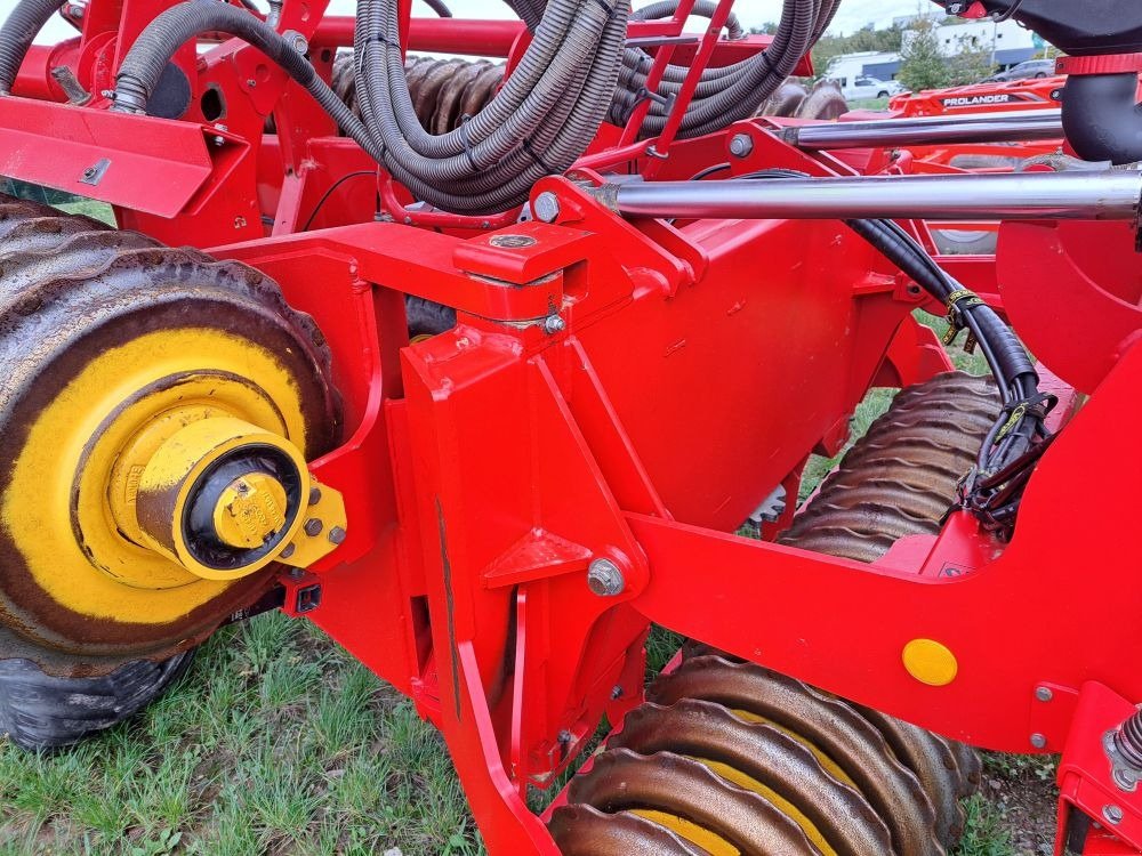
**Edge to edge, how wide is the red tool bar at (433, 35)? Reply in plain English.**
The red tool bar at (433, 35) has a width of 0.09 meters.

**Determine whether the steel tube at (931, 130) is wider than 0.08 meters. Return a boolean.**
False

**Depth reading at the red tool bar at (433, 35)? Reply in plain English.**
The red tool bar at (433, 35) lies at roughly 3.12 meters from the camera.

